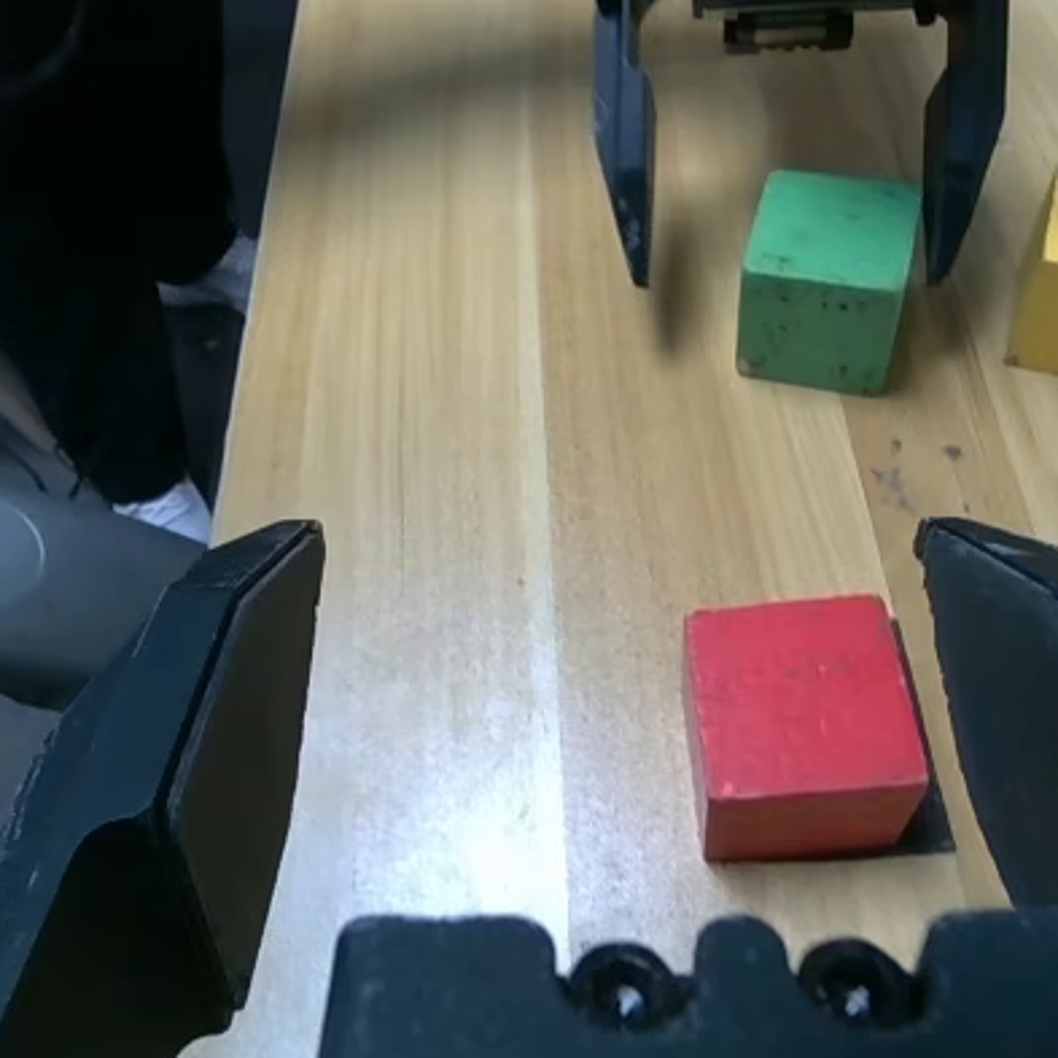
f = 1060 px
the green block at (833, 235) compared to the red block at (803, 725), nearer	the red block
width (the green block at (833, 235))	38 millimeters
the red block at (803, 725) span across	42 millimeters
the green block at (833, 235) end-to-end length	55 millimeters
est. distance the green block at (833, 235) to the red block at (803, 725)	132 millimeters
